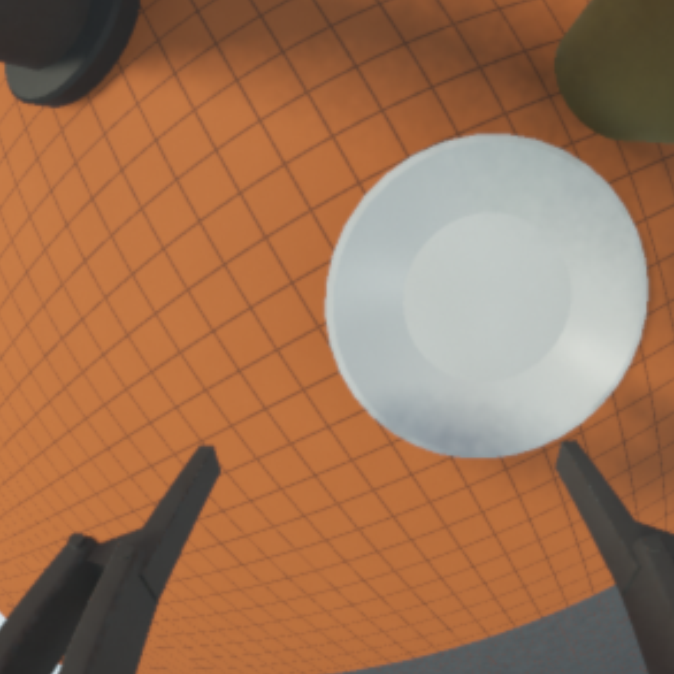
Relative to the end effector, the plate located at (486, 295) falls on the right.
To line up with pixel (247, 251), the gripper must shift left.
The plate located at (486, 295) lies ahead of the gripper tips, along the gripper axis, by 8.1 cm.
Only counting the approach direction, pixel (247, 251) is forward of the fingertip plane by 8.6 cm.
